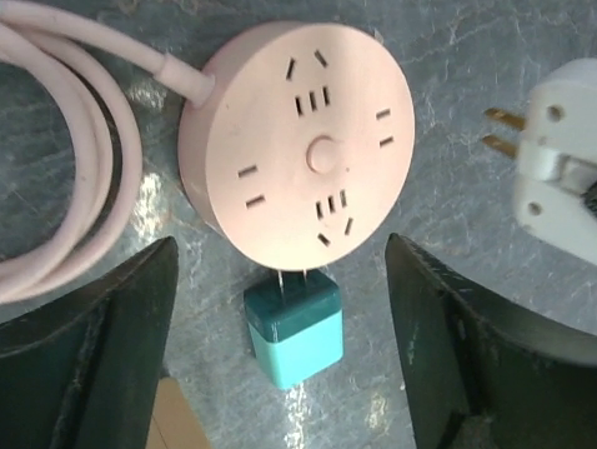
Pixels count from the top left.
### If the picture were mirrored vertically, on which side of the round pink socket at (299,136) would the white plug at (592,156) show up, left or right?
Right.

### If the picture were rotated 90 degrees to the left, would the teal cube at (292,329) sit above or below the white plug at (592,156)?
Below.

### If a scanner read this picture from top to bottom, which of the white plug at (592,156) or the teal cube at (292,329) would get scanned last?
The teal cube.

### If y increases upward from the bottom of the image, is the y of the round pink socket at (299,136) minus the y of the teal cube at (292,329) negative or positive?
Positive.

